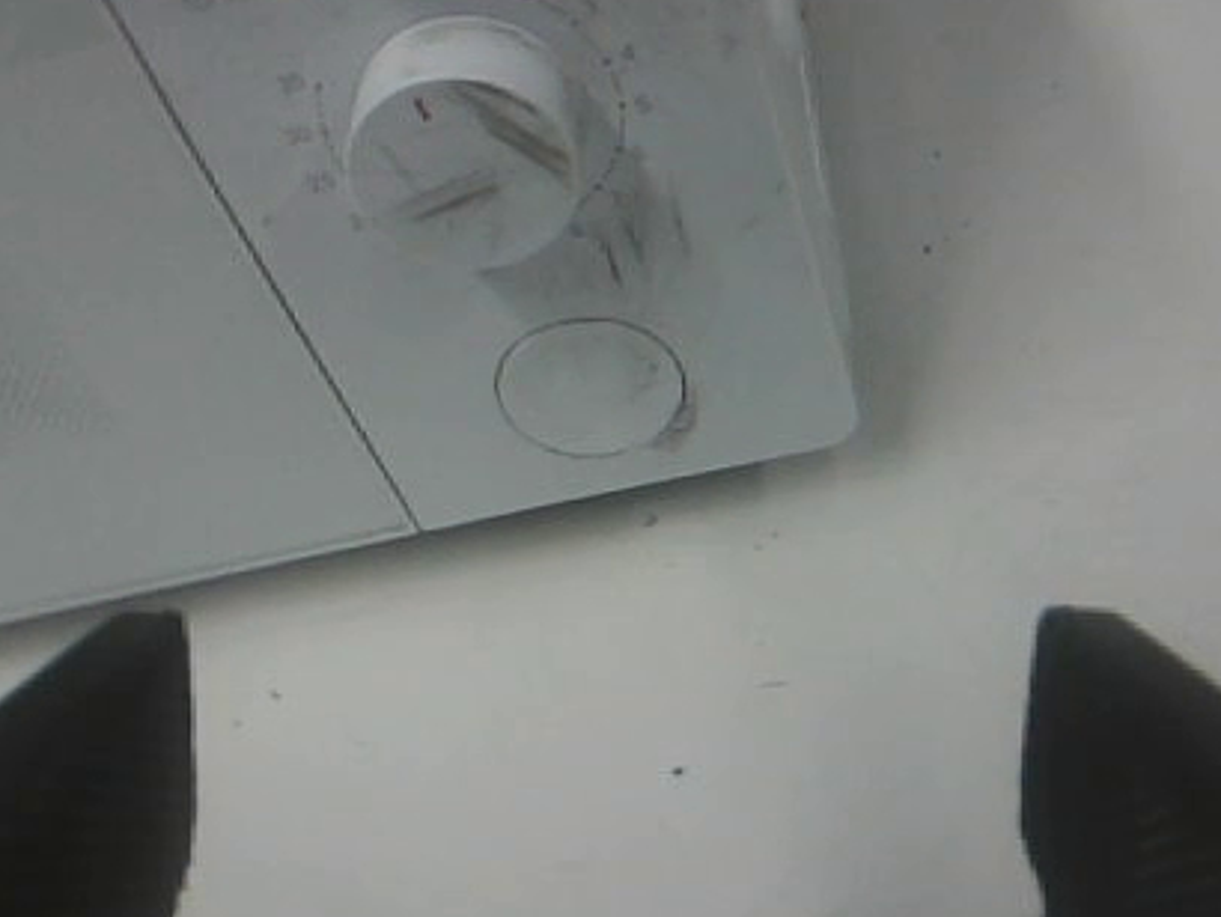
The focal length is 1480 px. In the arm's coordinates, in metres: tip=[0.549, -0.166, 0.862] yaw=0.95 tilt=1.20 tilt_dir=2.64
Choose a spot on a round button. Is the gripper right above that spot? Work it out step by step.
Round button: at (591, 385)
Where the gripper would land: below the image
Gap right in the image ≈ -0.027 m
Gap up in the image ≈ 0.128 m
Image right, in the arm's axes = (cos(yaw), sin(yaw)) = (cos(0.95), sin(0.95)) = (0.582, 0.813)
Image up, in the arm's axes = (-sin(yaw), cos(yaw)) = (-0.813, 0.582)
Move = gap right × image right + gap up × image up = -0.027 × (0.582, 0.813) + 0.128 × (-0.813, 0.582) = (-0.120, 0.053) m
New position = tip + move = (0.549, -0.166) + (-0.120, 0.053) = (0.429, -0.113) m
Distance to move = √((-0.120)² + 0.053²) = 0.131 m
Lined up (within 0.02 m)? 0.131 ≥ 0.02, so no
